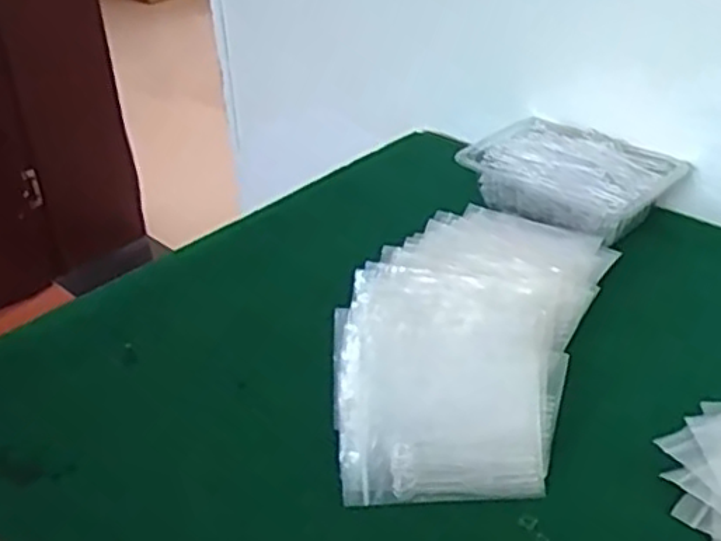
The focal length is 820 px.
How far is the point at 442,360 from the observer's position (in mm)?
513

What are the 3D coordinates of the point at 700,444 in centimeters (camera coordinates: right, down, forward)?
(20.9, 10.8, 51.0)

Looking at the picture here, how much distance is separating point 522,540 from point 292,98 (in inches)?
29.43

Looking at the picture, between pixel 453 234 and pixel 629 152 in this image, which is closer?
pixel 453 234

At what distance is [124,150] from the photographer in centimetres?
210.4

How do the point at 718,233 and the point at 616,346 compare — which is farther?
the point at 718,233

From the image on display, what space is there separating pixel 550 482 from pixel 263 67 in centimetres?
74.5

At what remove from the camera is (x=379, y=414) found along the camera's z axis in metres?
0.502

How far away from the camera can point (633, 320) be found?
63.3 cm

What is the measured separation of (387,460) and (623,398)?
0.573ft

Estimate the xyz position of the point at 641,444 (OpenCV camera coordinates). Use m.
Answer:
(0.179, 0.111, 0.526)

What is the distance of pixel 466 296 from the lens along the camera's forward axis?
0.556 meters

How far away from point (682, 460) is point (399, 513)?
0.580 feet

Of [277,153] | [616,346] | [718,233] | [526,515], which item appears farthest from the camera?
[277,153]

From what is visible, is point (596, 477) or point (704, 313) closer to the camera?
point (596, 477)

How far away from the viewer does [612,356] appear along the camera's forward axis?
59.5 cm

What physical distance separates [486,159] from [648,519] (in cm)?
37.5

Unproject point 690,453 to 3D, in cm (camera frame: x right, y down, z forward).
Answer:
(20.3, 11.2, 50.9)

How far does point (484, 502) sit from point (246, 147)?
74.0 centimetres

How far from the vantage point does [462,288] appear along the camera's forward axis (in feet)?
1.854

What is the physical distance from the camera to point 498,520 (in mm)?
490

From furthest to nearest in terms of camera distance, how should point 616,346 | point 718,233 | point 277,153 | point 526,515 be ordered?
point 277,153 > point 718,233 > point 616,346 > point 526,515

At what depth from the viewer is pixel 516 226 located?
0.692 m
